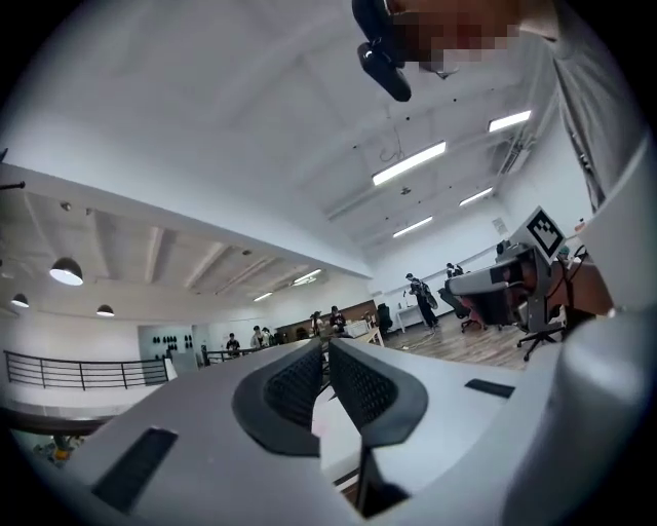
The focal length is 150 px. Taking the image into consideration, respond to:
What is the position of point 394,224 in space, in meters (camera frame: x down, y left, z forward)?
(-1.208, -2.108, 4.482)

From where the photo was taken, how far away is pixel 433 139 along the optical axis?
7.089 ft

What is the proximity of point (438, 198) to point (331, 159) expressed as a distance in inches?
139.99

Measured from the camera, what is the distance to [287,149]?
1939 millimetres

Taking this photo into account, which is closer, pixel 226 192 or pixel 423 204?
pixel 226 192

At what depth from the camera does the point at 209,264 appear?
3.507m

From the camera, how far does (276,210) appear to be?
182.4cm

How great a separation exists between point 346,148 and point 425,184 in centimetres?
232.4

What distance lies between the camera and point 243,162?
5.041 feet

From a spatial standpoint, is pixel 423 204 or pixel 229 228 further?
pixel 423 204

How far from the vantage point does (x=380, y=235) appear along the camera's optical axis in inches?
190.56

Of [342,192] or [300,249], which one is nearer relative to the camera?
[300,249]

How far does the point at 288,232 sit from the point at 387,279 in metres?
3.982

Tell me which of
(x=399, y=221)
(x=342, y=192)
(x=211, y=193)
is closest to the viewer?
(x=211, y=193)

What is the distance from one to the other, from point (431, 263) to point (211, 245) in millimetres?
6118

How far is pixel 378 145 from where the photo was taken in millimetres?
2192

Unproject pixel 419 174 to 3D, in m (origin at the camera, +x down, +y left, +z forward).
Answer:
(-1.965, -2.037, 2.826)

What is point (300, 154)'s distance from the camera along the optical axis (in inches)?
81.51

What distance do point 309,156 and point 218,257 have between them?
3.192m

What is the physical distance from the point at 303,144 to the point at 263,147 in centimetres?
57.9

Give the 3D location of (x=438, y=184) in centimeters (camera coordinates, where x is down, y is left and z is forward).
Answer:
(-205.0, -290.6, 323.6)

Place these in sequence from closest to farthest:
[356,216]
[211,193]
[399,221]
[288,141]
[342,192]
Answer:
[211,193], [288,141], [342,192], [356,216], [399,221]

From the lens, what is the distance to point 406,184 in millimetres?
3058
